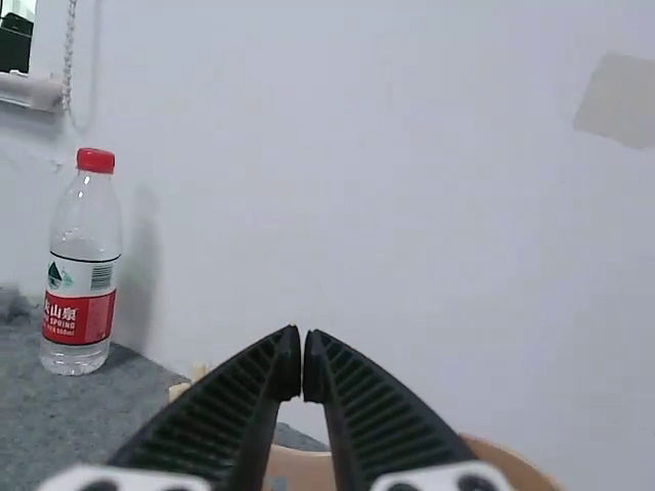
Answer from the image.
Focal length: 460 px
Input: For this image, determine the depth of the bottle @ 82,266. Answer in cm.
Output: Roughly 44.6 centimeters.
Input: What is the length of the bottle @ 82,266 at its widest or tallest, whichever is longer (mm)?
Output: Roughly 223 millimeters.
